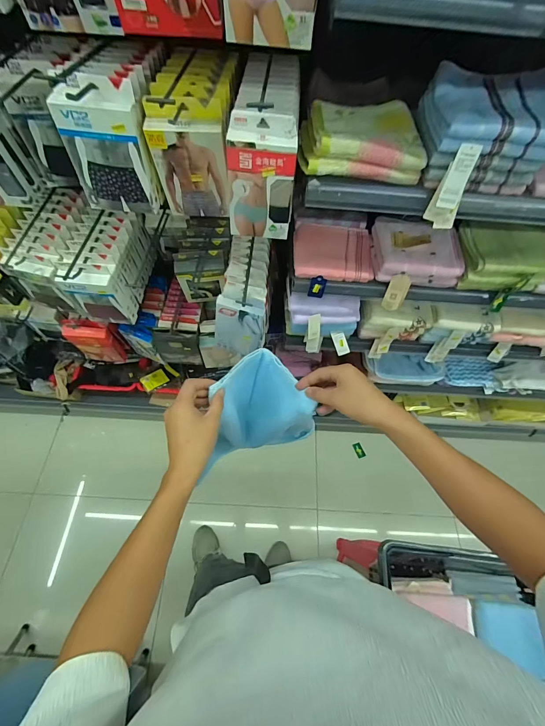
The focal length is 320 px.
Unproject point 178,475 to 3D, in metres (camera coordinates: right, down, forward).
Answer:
(-0.116, 0.140, 0.400)

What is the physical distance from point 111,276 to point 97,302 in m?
0.099

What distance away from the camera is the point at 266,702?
0.266 meters

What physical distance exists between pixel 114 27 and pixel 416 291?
0.747 m

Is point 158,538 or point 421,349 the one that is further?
point 421,349

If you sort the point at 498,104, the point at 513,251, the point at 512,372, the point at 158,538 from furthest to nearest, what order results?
the point at 512,372, the point at 513,251, the point at 498,104, the point at 158,538

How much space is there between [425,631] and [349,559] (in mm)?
1084

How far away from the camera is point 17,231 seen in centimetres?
85.4

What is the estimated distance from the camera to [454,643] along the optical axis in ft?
0.943

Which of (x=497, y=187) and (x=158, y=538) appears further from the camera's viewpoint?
(x=497, y=187)

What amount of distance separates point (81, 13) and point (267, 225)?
0.380 meters

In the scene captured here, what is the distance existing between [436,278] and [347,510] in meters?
1.247

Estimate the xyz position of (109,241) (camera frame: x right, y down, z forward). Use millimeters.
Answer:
(-435, -324, 860)

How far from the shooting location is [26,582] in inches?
55.74

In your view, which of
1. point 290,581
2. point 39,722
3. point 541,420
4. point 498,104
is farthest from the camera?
point 541,420

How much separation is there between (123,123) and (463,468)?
0.717 meters

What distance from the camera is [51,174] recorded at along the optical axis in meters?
0.720

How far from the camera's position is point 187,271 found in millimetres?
893

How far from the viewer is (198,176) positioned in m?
0.620

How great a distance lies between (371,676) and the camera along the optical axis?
10.17 inches

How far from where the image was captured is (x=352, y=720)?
22.7 centimetres

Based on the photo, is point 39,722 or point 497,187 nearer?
point 39,722

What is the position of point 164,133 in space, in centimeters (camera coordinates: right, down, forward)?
(-18.2, -38.8, 54.5)
